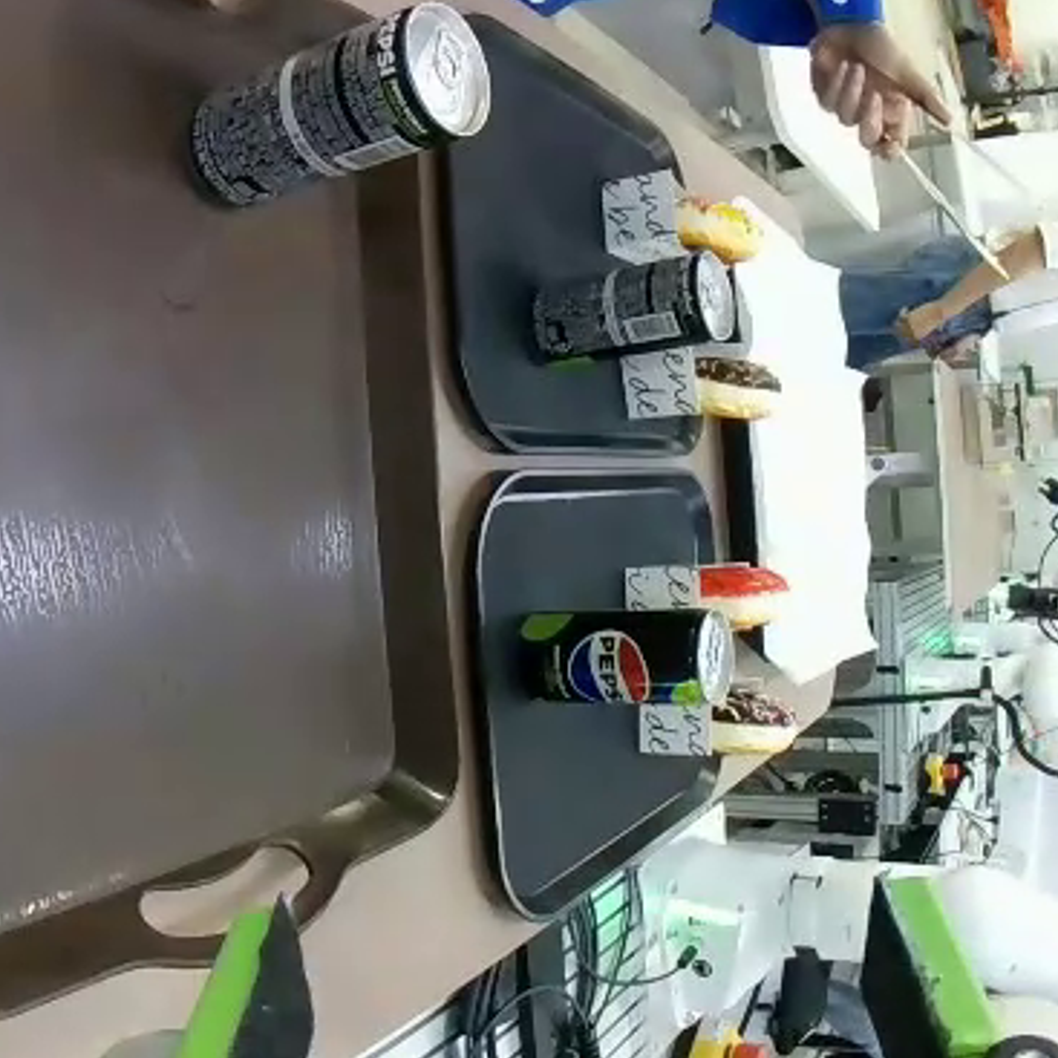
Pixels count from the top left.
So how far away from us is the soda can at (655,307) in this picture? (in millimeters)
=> 556 millimeters
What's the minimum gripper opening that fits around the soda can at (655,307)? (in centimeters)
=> 4.9 centimeters
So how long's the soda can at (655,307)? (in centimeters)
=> 11.4 centimeters
